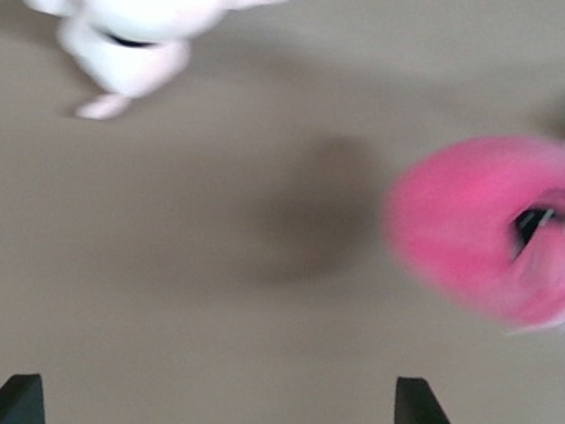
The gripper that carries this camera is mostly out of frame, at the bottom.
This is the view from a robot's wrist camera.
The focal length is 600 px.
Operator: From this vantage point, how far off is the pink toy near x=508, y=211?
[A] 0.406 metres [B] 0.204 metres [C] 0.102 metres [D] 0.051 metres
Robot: A
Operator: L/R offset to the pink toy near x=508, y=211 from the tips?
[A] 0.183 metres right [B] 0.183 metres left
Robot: A
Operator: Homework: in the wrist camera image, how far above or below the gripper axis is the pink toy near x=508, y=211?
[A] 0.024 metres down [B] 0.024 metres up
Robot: B
